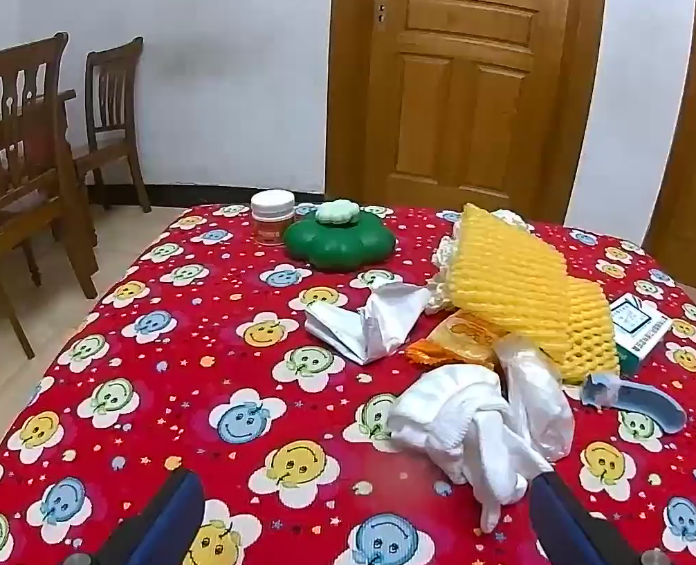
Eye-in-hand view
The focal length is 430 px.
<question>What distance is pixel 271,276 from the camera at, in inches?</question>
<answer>13 in</answer>
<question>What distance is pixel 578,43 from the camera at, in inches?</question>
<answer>46 in</answer>
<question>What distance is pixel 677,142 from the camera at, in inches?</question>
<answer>47 in</answer>
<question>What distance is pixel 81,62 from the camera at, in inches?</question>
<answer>69 in</answer>
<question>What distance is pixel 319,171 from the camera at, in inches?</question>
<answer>69 in</answer>
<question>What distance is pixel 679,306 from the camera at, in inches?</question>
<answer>13 in</answer>
